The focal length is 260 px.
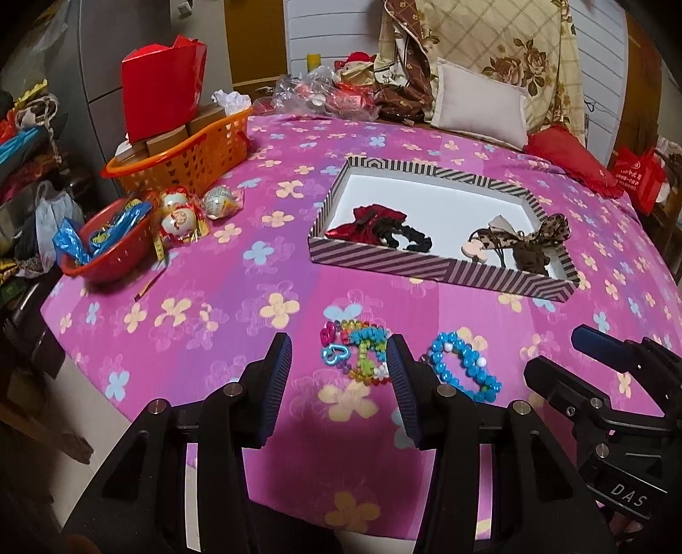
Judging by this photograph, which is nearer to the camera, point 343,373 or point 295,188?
point 343,373

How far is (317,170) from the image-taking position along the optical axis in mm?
458

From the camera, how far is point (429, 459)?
0.152 meters

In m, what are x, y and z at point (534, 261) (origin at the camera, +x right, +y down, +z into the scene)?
(0.239, -0.021, 0.252)

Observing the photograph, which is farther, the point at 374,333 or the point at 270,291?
the point at 270,291

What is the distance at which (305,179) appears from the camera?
0.403 m

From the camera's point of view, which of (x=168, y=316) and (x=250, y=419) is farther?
(x=168, y=316)

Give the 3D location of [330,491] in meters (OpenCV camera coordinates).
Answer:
(-0.005, 0.150, 0.140)

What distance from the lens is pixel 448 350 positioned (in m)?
0.210

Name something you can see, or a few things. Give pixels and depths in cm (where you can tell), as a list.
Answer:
- red bowl [102,252]
- striped shallow box [438,272]: 25.5 cm
- blue bead bracelet [462,366]
- orange basket [191,157]: 35.1 cm

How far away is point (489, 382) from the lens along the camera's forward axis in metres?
0.175

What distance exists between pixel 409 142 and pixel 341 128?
21.2cm

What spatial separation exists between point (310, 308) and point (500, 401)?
197 mm

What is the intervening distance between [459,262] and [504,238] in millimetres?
126

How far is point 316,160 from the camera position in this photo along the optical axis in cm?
49.3

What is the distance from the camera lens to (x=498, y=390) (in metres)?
0.166

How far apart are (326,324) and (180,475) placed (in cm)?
18.5

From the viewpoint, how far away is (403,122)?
0.824 m
